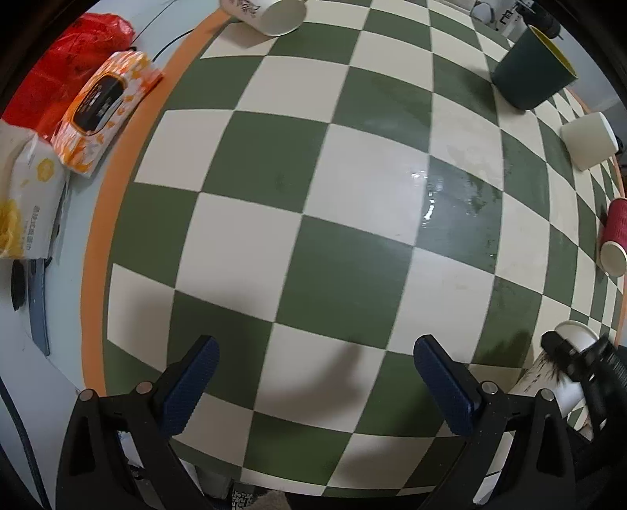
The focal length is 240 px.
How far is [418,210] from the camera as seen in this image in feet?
0.531

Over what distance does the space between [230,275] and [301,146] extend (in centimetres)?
10.8

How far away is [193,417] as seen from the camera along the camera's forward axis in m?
0.161

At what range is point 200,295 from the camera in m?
0.162

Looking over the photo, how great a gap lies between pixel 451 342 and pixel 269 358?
0.140 meters

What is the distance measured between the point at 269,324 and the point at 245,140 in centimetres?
14.0

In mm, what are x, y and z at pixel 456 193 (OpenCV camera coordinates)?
(112, -57, 162)

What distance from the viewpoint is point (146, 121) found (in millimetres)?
164

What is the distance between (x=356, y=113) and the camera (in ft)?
0.536

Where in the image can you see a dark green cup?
[529,70]

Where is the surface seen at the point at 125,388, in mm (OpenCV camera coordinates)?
(-192, 125, 161)

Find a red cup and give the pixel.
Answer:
(614, 243)

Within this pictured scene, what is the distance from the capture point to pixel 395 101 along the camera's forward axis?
0.536 feet

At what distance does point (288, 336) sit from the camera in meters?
0.161

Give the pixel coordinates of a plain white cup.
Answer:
[587,140]

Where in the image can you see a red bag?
(59,75)

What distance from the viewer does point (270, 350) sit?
16.1cm

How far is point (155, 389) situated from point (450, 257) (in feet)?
0.634

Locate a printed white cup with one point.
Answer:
(266,16)
